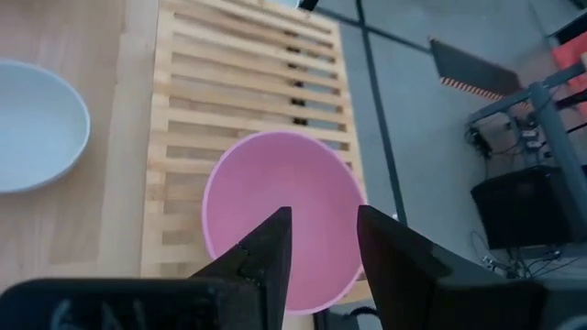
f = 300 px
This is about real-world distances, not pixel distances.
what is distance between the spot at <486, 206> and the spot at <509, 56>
Close to 2185 mm.

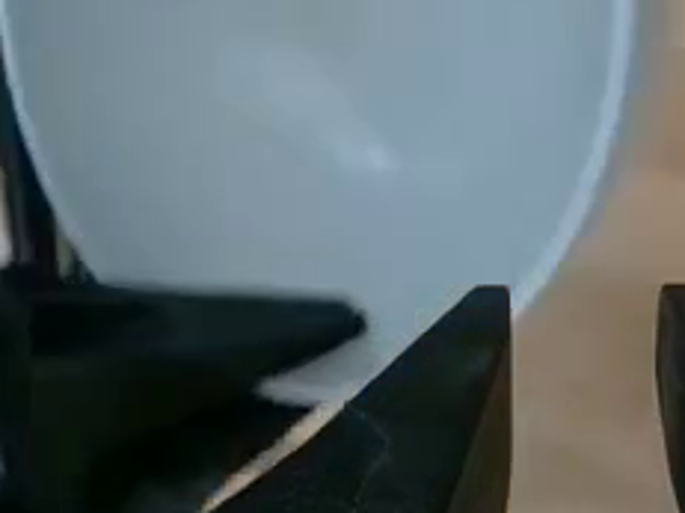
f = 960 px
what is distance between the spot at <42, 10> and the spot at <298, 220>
Close to 70 mm.

